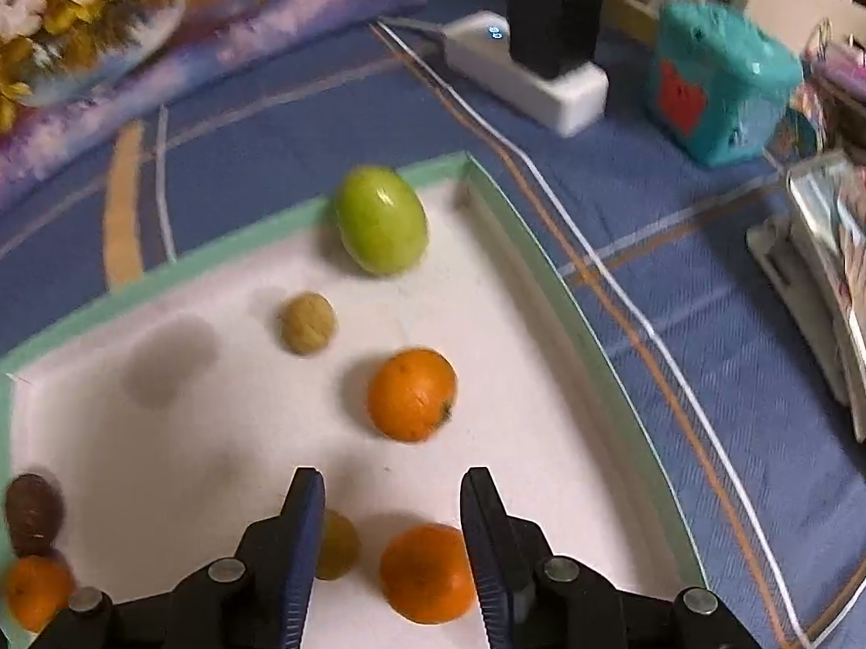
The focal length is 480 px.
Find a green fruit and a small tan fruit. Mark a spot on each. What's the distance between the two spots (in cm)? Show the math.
Green fruit: pixel (382, 220), depth ~ 18.7 cm
Small tan fruit: pixel (308, 323), depth ~ 19.6 cm
Difference across the image ~ 5.2 cm
Depth difference = 19.6 - 18.7 = 0.9 cm
Total distance = sqrt(difference across the image**2 + depth difference**2) = sqrt(5.2**2 + 0.9**2) = 5.3 cm
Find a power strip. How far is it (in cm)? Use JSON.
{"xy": [527, 80], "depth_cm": 24.1}
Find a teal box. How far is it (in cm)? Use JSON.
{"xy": [719, 84], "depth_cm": 18.0}
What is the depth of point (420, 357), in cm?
16.7
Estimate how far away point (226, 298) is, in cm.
23.1
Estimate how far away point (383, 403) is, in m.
0.166
